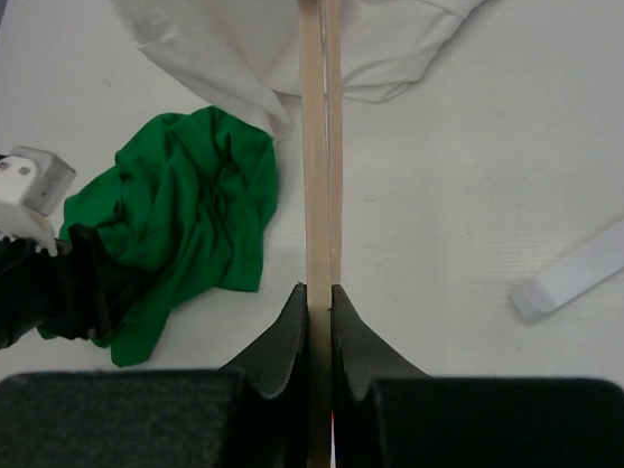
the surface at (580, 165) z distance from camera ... 35.6 centimetres.
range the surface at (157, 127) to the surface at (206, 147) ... 6.3 centimetres.
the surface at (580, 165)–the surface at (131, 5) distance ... 38.1 centimetres.
